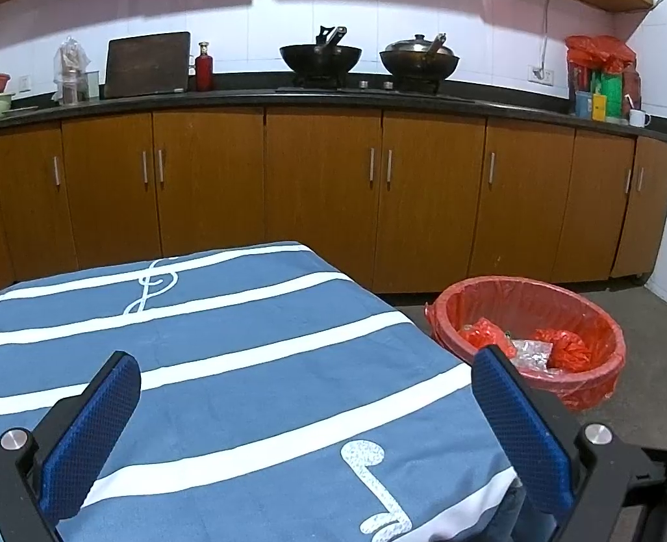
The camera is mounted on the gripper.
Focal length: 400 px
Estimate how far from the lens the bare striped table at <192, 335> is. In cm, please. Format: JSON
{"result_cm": 44.7}
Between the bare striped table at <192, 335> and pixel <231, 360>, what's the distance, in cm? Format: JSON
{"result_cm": 7.0}
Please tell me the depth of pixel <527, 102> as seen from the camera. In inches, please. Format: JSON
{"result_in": 69.8}
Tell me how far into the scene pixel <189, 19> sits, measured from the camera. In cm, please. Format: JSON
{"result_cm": 149.6}
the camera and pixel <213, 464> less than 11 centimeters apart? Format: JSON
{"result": false}
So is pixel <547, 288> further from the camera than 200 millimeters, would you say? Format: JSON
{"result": true}
